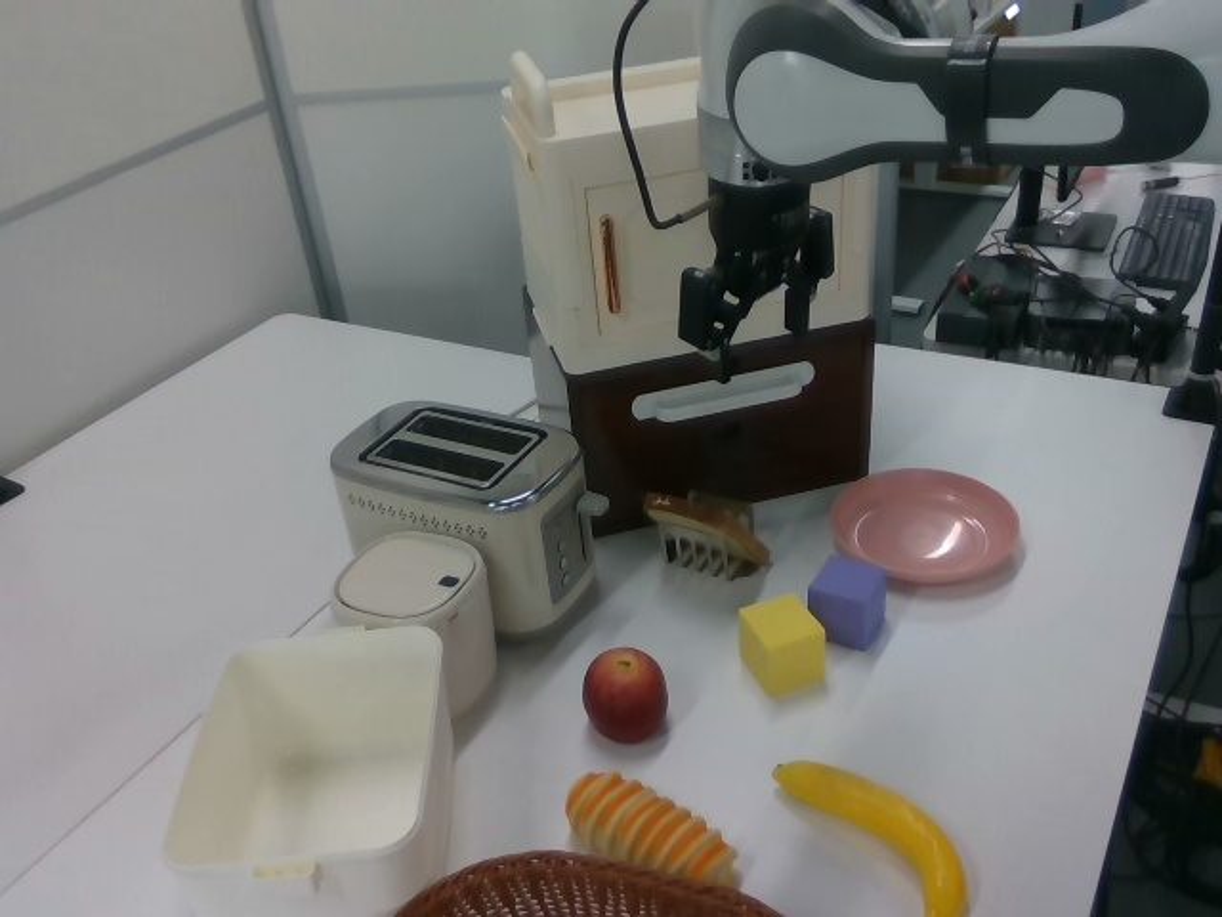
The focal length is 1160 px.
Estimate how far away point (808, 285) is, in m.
0.937
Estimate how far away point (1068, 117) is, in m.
0.595
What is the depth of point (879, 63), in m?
0.628
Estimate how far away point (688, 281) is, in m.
0.866
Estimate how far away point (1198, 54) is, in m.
0.567
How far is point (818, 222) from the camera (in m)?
0.912
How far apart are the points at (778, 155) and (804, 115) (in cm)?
3.3
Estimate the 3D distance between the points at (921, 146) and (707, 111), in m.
0.205
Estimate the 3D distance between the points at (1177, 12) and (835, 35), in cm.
16.9
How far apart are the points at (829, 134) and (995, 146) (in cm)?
9.0
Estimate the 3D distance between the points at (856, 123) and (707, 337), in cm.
26.0
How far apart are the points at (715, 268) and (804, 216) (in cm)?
7.5
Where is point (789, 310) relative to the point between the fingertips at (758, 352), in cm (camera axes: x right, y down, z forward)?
2.7, -3.6, 1.4
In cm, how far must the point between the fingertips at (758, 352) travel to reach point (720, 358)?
5.6
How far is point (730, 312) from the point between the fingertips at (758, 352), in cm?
7.6
